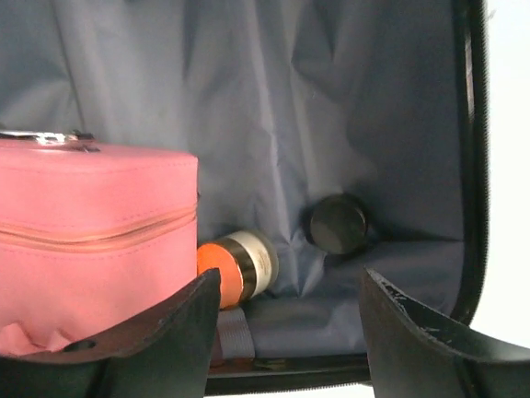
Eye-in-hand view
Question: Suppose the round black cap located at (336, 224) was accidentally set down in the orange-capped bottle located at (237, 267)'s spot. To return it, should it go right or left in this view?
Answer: right

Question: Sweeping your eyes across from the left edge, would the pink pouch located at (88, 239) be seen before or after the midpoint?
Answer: before

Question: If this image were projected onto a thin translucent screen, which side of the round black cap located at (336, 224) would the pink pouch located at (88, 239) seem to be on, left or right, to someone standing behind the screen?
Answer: right

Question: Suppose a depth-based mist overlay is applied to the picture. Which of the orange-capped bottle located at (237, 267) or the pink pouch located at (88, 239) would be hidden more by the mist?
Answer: the orange-capped bottle

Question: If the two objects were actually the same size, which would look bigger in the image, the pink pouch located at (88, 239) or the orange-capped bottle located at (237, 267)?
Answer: the pink pouch

